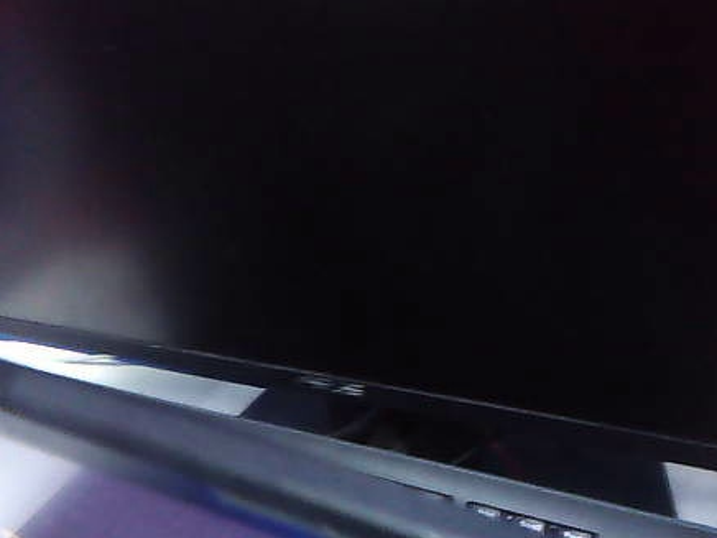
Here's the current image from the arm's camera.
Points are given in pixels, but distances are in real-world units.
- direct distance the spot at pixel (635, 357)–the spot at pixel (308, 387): 12.9 cm.
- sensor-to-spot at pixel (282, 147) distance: 23.1 cm.
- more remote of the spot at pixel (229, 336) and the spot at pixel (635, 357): The spot at pixel (229, 336).
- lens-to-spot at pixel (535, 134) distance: 19.4 cm.
